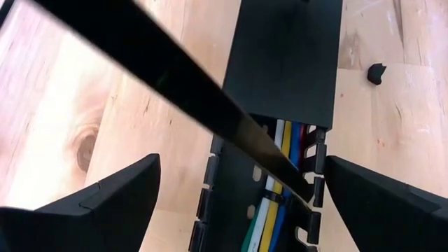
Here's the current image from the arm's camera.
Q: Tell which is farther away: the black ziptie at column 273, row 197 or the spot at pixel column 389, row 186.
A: Probably the black ziptie at column 273, row 197.
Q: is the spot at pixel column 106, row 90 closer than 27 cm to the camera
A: yes
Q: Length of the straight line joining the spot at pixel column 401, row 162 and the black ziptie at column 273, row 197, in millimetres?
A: Best guess: 84 mm.
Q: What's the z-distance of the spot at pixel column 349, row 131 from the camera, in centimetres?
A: About 14.6 cm from the camera.
